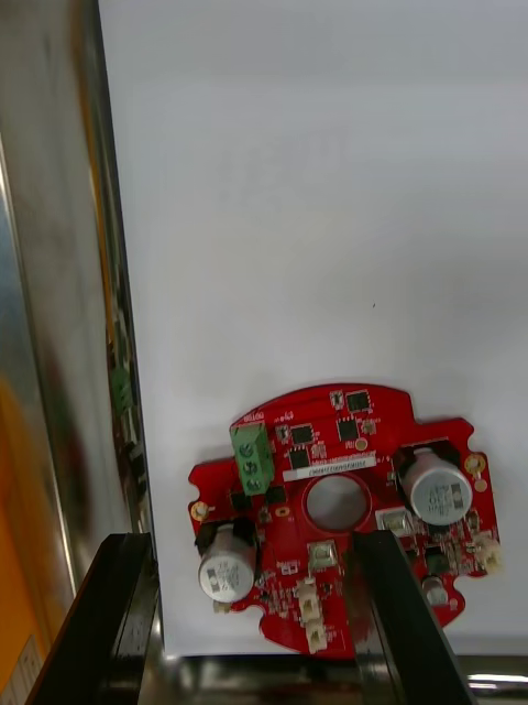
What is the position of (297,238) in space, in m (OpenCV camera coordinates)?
(0.012, -0.028, 0.116)

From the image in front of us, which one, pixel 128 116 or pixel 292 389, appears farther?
pixel 292 389

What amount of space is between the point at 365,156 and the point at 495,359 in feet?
0.224

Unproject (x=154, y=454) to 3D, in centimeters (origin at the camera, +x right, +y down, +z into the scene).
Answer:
(-3.1, 3.5, 13.6)

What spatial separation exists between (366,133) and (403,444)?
0.283ft

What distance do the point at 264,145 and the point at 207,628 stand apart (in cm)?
16.2

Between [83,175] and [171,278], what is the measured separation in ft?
0.109

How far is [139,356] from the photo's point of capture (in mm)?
127

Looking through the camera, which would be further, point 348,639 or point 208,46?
point 348,639

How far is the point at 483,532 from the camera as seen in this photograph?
5.05 inches

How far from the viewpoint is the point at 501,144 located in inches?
4.24

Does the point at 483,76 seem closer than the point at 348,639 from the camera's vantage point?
Yes

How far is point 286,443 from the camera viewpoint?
5.11 inches

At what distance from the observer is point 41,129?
0.094m

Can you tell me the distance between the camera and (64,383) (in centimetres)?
10.8

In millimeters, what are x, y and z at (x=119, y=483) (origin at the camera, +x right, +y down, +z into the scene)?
(-41, 44, 133)

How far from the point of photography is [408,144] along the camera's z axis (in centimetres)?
10.8

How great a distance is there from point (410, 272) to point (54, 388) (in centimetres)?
9.7

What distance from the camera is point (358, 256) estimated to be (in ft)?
0.383

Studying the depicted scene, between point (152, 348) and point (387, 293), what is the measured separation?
0.225 feet

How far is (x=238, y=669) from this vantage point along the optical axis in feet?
0.512
